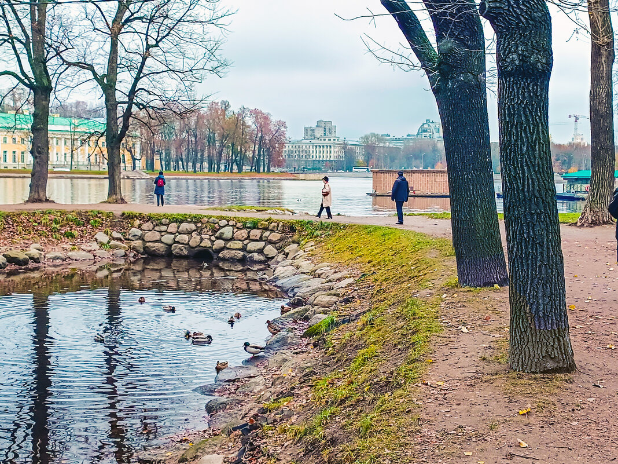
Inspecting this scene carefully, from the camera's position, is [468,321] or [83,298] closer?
[468,321]

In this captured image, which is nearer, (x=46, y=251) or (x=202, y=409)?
(x=202, y=409)

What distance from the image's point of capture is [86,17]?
23984mm

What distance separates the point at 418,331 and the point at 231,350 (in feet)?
12.3

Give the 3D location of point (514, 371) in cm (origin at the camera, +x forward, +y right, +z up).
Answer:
(549, 178, -121)

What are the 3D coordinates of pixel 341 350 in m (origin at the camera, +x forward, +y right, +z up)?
(7.99, 0.41, -1.49)

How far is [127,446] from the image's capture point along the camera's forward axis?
6441 mm

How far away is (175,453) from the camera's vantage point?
20.3 feet

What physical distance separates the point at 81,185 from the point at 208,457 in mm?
56580

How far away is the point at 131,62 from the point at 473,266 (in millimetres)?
20430

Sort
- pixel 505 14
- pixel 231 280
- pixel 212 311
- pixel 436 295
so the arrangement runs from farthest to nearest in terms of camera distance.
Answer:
pixel 231 280 → pixel 212 311 → pixel 436 295 → pixel 505 14

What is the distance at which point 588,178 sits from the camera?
1955 inches

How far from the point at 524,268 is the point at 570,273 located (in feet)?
17.4

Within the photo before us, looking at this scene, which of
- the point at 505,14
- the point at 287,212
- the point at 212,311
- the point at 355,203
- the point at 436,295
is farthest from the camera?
the point at 355,203

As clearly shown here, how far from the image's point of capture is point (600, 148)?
57.5ft

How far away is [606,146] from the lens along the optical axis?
1742 cm

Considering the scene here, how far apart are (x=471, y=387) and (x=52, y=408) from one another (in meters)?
4.85

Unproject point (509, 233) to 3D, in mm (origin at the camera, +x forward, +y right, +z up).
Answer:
(5430, 1721, -15)

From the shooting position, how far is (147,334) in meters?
10.7

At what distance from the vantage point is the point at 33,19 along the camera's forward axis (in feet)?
76.5

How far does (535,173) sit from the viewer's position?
5277mm

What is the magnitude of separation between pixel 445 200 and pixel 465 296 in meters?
38.5

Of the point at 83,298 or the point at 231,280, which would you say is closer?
the point at 83,298
